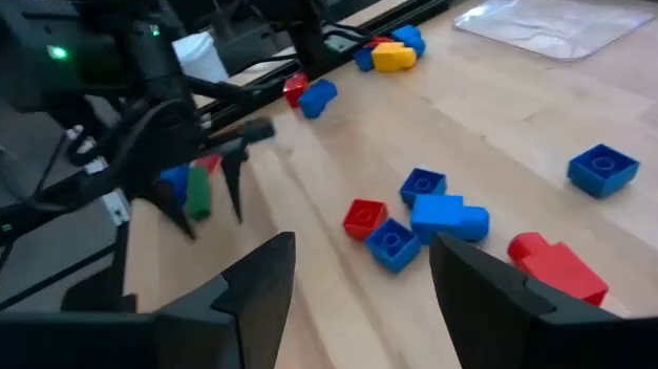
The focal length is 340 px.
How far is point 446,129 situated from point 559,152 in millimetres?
114

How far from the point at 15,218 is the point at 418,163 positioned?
71.8cm

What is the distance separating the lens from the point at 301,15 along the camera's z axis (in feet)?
1.666

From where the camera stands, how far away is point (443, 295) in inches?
3.68

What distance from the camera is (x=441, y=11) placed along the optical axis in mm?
601

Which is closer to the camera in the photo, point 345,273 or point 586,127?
point 345,273

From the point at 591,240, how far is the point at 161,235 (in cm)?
44.3

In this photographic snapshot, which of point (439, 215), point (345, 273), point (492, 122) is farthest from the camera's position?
point (492, 122)

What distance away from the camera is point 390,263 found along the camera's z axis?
27.1 cm

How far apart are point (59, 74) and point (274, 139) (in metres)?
0.279

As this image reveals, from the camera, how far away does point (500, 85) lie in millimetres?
408

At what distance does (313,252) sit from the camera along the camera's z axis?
328mm

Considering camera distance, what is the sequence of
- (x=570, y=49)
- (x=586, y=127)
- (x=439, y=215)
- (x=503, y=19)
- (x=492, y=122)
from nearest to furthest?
1. (x=439, y=215)
2. (x=586, y=127)
3. (x=492, y=122)
4. (x=570, y=49)
5. (x=503, y=19)

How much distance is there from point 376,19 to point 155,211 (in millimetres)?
491

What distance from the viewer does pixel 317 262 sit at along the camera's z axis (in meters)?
0.317

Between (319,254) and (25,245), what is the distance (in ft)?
9.779

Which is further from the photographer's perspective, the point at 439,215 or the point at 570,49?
the point at 570,49

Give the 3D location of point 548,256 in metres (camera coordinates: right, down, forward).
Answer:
(0.145, 0.047, 0.222)

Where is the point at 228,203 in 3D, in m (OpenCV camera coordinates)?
(-0.125, 0.024, 0.424)

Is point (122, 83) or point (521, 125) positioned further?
point (521, 125)

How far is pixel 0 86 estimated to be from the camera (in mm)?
243

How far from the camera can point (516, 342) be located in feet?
0.207

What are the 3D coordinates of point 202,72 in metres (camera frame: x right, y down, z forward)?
(-0.733, -0.645, 1.959)
